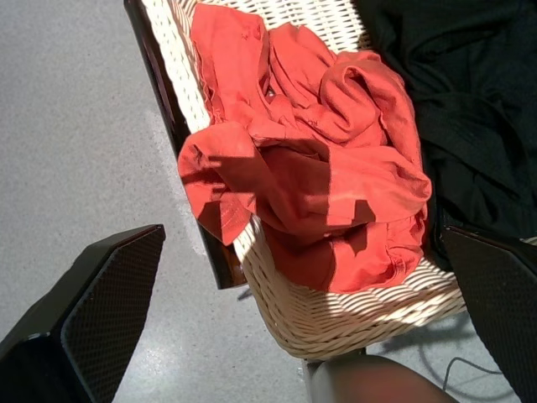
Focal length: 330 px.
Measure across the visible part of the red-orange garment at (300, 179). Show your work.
Actual size: about 18.7 cm
Endpoints: (287, 276), (321, 41)
Apparent size = sqrt((321 - 287)^2 + (276 - 41)^2) = 237 px
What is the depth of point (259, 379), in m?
0.626
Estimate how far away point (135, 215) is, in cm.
64.0
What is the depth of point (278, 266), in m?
0.255
